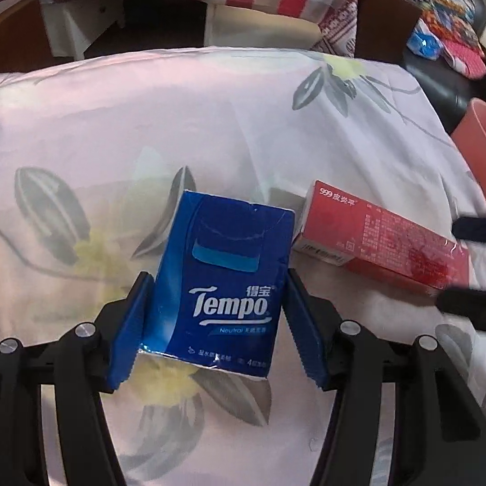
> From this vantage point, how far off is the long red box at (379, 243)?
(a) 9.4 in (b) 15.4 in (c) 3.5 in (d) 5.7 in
(d) 5.7 in
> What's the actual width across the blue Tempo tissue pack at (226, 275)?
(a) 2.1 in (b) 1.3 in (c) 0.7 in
(a) 2.1 in
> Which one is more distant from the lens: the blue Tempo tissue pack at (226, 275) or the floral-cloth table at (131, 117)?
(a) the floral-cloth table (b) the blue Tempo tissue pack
(a) the floral-cloth table
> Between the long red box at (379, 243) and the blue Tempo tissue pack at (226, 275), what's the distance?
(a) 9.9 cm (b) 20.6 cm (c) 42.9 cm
(a) 9.9 cm
